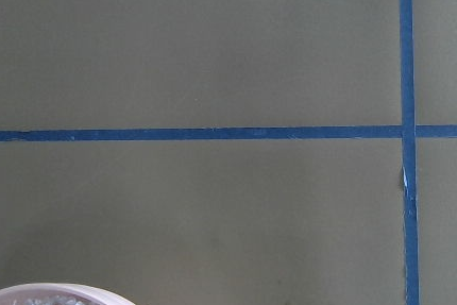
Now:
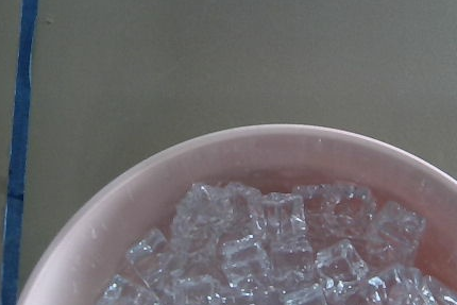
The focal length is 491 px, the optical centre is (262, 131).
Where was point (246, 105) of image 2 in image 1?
[84, 234]
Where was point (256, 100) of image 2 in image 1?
[91, 230]
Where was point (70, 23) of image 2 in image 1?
out of view
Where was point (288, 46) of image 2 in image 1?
[111, 195]
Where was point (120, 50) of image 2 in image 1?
[10, 196]
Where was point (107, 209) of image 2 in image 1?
out of view
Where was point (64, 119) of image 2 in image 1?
out of view
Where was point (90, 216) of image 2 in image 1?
out of view
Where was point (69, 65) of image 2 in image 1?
out of view
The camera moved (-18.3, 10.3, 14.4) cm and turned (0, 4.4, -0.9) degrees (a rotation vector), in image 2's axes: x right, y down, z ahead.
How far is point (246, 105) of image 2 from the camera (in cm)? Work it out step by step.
Same point in image 1: (84, 234)
Lens distortion: small
Without the rotation = (84, 234) rotated by (0, -4.4, 0.9) degrees = (38, 234)
Shift in x = 38 − 246 = -208 px
Pixels from centre = 38 − 262 = -224 px
Depth = (focal length × move right − pixels from centre × move ahead) ÷ shift = (491 × (-18.3) − (-224) × 14.4) ÷ (-208) = (-8985.3 − (-3225.6)) ÷ (-208) = -5759.7 ÷ (-208) = 27.7 cm
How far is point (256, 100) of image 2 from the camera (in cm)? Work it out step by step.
Same point in image 1: (91, 230)
Lens distortion: small
Without the rotation = (91, 230) rotated by (0, -4.4, 0.9) degrees = (46, 230)
Shift in x = 46 − 256 = -210 px
Pixels from centre = 46 − 262 = -216 px
Depth = (focal length × move right − pixels from centre × move ahead) ÷ shift = (491 × (-18.3) − (-216) × 14.4) ÷ (-210) = (-8985.3 − (-3110.4)) ÷ (-210) = -5874.9 ÷ (-210) = 28.0 cm
